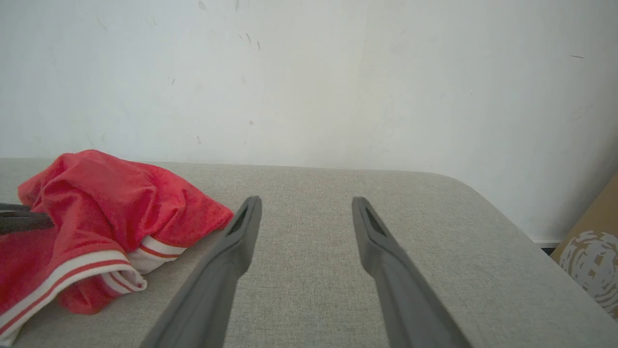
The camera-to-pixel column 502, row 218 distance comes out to 346 mm.
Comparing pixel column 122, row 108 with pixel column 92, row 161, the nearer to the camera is pixel column 92, row 161.
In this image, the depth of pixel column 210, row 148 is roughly 554 mm.
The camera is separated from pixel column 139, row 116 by 519 mm.
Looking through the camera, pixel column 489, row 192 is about 599 mm away.
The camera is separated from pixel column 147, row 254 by 199 mm.
